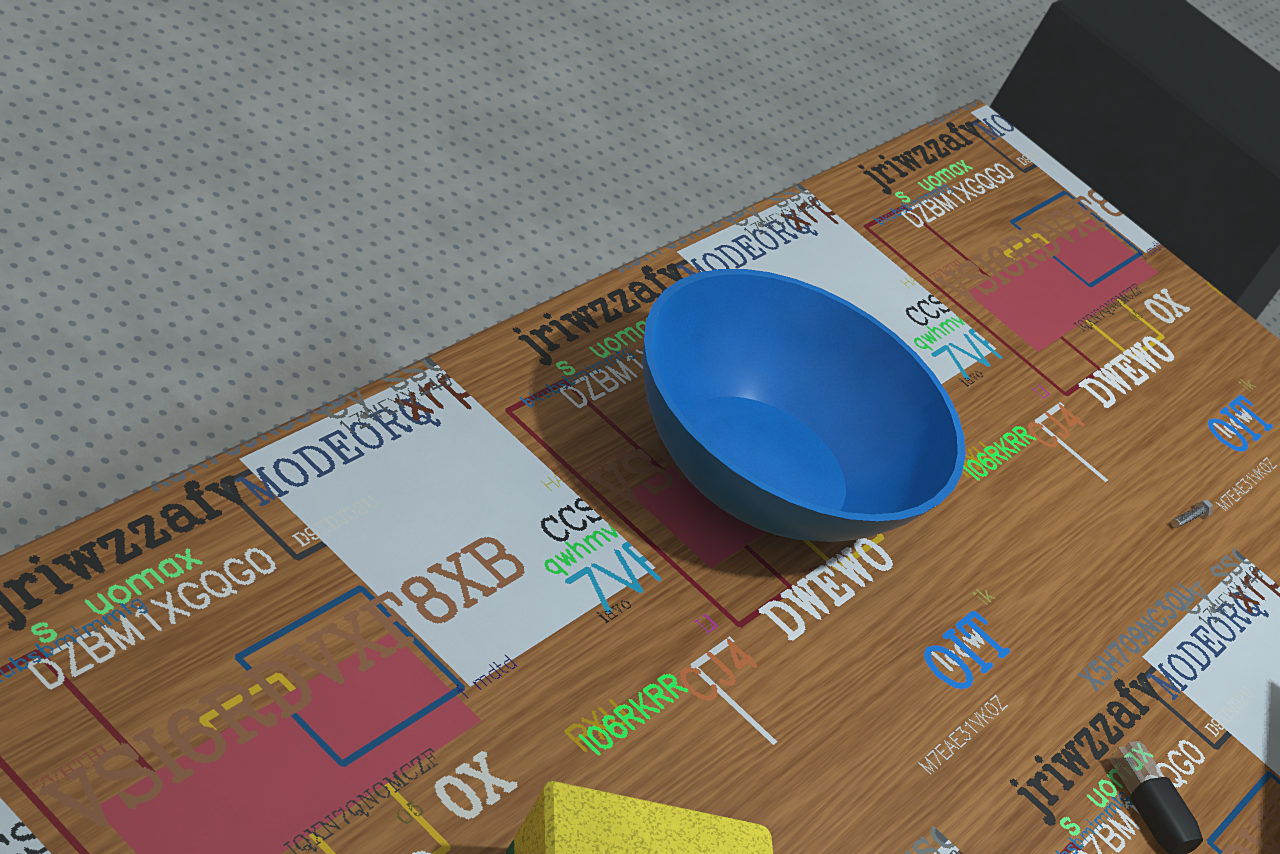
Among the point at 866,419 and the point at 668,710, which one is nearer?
the point at 668,710

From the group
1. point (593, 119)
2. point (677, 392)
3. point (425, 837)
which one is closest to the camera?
point (425, 837)

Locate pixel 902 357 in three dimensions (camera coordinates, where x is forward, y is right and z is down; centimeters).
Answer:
(81.1, 9.5, -2.5)

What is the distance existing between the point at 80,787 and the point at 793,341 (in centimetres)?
33.1

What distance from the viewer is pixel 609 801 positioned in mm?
614

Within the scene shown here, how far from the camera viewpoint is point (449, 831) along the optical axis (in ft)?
2.064

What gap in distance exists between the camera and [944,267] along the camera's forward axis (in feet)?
3.079

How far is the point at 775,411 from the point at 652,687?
0.153 metres

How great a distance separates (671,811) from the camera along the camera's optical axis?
62.0 centimetres

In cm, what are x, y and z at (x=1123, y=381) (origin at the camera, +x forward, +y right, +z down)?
(92.9, 20.1, -1.9)

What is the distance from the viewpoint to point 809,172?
84.42 inches

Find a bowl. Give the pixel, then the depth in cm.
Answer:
[797, 407], 81.9 cm

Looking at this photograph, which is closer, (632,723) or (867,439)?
(632,723)

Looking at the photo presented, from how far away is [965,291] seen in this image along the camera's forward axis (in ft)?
3.056

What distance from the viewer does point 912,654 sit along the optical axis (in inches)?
29.83

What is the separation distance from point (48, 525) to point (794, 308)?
2.619ft

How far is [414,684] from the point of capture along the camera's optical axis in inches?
26.09

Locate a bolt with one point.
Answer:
(1194, 513)

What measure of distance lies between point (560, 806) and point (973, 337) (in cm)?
36.9
